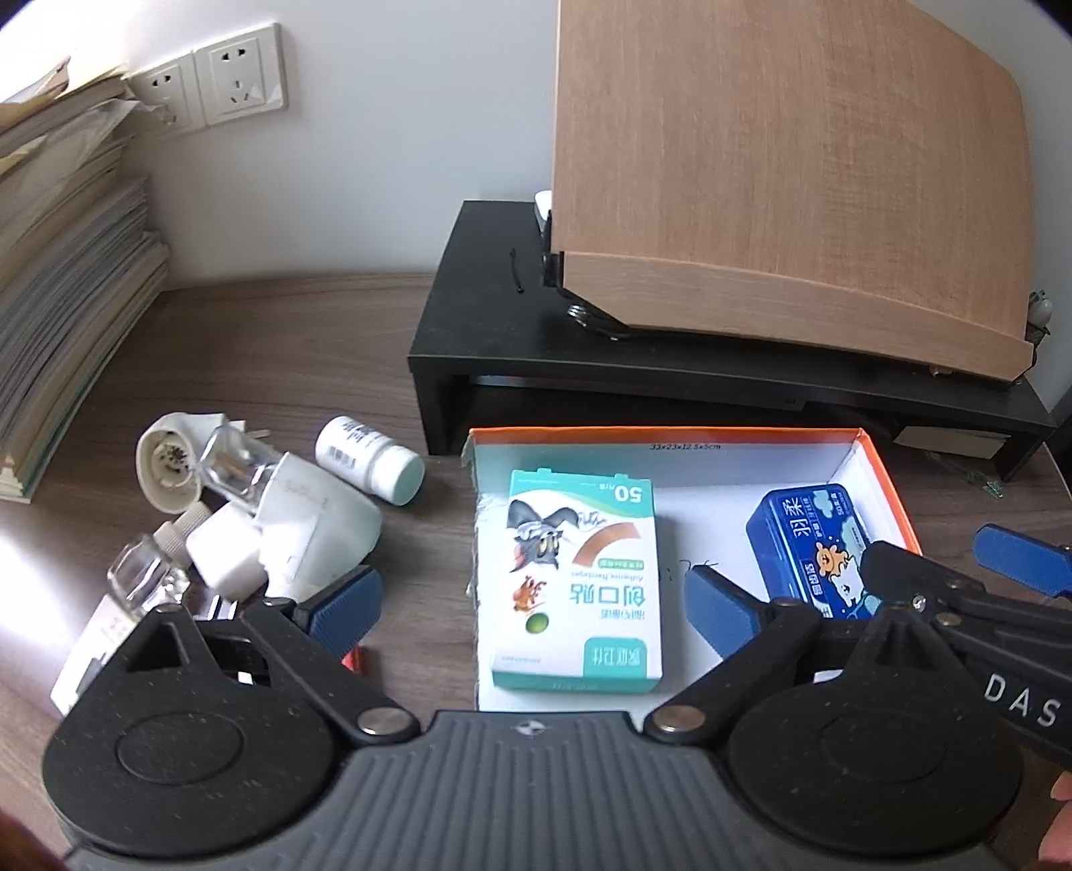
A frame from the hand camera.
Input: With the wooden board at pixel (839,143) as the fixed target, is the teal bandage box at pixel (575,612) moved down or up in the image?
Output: up
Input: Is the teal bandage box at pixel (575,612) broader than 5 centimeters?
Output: yes
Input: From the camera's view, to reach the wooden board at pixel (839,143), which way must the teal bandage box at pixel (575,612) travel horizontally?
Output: right
